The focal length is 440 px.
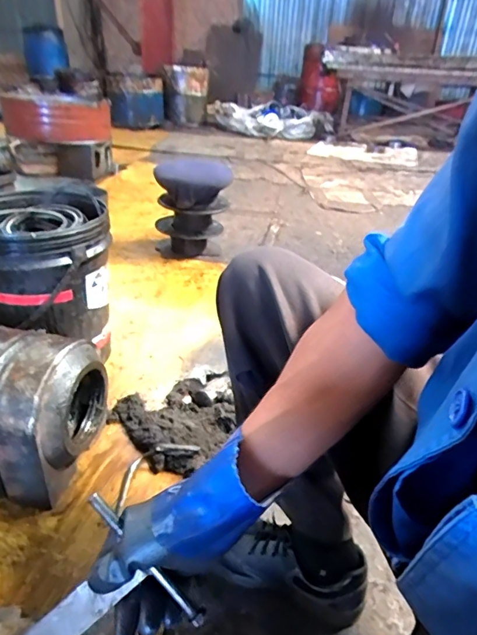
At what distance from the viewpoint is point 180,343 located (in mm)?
1215

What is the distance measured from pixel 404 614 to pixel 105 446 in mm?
588

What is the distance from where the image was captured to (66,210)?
3.486 ft

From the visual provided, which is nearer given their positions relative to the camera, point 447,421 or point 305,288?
point 447,421

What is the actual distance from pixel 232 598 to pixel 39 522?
1.116 feet

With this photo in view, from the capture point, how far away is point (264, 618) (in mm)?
635

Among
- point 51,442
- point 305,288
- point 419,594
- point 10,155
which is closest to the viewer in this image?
point 419,594

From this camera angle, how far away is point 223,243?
6.609ft

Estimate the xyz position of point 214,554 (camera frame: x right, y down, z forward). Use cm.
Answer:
(-2.2, 21.4, 39.9)

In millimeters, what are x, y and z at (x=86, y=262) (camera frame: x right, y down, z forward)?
(-323, -117, 934)

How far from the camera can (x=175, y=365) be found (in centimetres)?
113.0

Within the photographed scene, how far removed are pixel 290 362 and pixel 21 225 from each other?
0.841 metres

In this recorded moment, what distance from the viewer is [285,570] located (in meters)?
0.611

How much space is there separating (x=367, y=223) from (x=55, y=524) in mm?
2111

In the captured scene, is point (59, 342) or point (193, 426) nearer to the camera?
point (59, 342)

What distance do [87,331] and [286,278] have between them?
2.148 feet

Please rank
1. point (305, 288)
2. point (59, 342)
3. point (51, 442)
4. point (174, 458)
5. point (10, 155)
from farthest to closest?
point (10, 155) > point (174, 458) > point (59, 342) > point (51, 442) > point (305, 288)

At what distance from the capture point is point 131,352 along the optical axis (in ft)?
3.881

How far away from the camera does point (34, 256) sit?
861 millimetres

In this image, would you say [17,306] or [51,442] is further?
[17,306]

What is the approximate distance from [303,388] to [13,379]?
0.496 meters

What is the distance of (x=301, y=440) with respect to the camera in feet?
1.315

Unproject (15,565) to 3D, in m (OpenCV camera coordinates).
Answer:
(-0.336, 0.375, 0.666)
